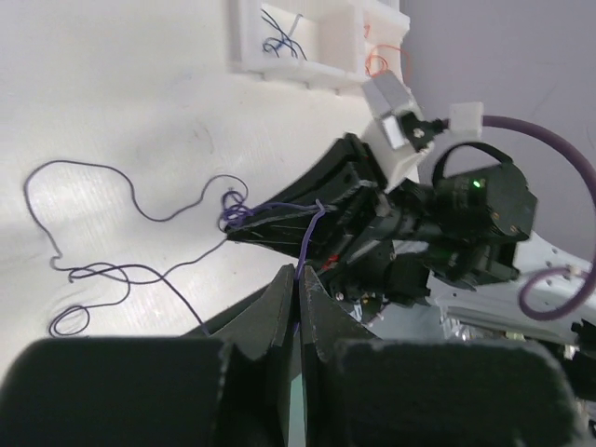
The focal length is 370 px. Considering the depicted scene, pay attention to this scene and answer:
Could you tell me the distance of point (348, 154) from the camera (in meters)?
0.28

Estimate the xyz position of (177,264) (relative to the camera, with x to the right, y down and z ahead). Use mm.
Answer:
(-152, 44, 452)

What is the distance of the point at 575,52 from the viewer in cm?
60.0

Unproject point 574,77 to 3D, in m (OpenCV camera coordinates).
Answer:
(0.464, -0.257, 0.612)

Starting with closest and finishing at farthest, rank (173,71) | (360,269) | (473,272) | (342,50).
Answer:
(473,272), (173,71), (342,50), (360,269)

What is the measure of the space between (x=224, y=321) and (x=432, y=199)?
1.071 ft

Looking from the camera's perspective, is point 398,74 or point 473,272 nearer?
point 473,272

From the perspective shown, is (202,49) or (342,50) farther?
(342,50)

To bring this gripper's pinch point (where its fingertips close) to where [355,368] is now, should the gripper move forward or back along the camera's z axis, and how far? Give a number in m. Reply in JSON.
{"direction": "back", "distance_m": 0.117}

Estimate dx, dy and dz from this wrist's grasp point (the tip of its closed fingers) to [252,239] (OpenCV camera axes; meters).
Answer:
(-0.038, -0.008, 0.159)

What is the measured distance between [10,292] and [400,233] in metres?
0.37

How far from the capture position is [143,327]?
427 mm

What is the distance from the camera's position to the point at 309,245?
31.7 cm

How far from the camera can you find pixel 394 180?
27.1cm

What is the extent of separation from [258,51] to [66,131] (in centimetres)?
24.7

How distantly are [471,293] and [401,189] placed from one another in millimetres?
297

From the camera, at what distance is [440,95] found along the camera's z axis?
30.40 inches

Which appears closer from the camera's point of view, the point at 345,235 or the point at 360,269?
the point at 345,235

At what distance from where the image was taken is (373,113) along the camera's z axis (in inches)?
9.69

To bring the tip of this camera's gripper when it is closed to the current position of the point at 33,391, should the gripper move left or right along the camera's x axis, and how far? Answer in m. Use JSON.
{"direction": "left", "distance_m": 0.021}

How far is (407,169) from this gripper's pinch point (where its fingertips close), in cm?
15.3

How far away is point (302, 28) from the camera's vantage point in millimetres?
564

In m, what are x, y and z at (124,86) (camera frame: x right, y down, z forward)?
(-0.194, -0.158, 0.400)

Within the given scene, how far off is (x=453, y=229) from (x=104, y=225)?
1.156ft

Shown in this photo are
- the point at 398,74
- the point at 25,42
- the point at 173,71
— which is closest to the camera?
the point at 25,42

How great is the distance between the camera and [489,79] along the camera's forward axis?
27.51 inches

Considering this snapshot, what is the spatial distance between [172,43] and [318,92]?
0.25 m
